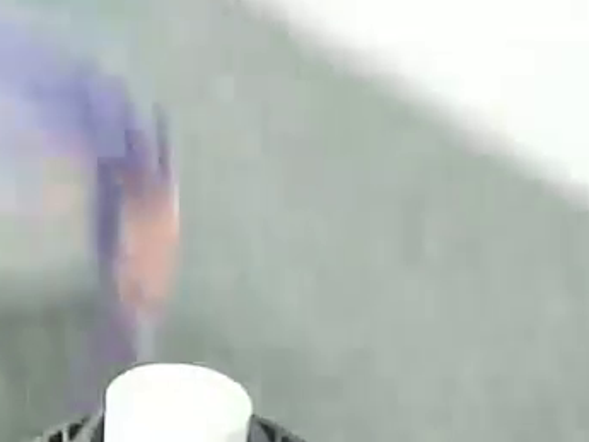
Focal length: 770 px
**Looking at this photo, what's the depth of the point at (297, 221)?
1) 42 centimeters
2) 8 centimeters
3) 24 centimeters
4) 14 centimeters**
1

**How far is the point at (581, 292) away from the point at (297, 221)?
1) 8 centimeters
2) 16 centimeters**
2

**the point at (108, 16) further from lens than the point at (581, 292)
1) No
2) Yes**
2

**In this picture, how far from the camera is the point at (7, 130)?
1) 118 centimeters
2) 25 centimeters
3) 42 centimeters
4) 71 centimeters**
3

**Estimate depth: the point at (215, 140).
1) 99 centimeters
2) 45 centimeters
3) 218 centimeters**
2

**Any idea how far the point at (284, 360) is from the point at (215, 140)?
1) 15 centimeters
2) 49 centimeters
3) 27 centimeters**
1

